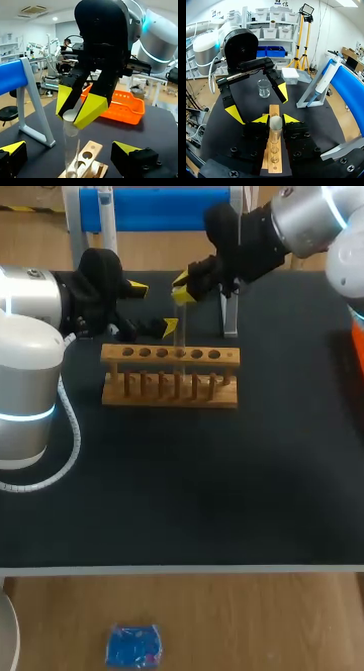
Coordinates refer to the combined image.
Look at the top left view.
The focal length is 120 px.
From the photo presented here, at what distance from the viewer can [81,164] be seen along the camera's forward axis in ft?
0.668

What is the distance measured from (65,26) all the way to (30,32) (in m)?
1.906

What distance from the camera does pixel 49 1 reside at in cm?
272.0

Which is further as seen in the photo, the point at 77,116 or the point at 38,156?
the point at 38,156

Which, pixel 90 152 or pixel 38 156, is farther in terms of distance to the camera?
pixel 38 156

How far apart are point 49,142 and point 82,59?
0.281 meters

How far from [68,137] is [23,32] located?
5.577 metres

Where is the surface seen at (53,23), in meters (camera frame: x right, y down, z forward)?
(-1.796, -3.671, 5.600)

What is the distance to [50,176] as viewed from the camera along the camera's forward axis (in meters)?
0.228

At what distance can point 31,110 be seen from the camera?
1.859 m

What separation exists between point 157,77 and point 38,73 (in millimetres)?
4421

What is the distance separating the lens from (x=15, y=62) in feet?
0.800

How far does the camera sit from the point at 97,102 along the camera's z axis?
4.79 inches

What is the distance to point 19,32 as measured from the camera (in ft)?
13.131

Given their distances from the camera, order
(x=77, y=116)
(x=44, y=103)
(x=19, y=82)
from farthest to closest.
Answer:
(x=44, y=103) > (x=19, y=82) > (x=77, y=116)

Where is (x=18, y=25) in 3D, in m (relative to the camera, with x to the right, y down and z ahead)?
(-2.844, -2.852, 3.850)

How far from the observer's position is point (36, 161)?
0.264 metres
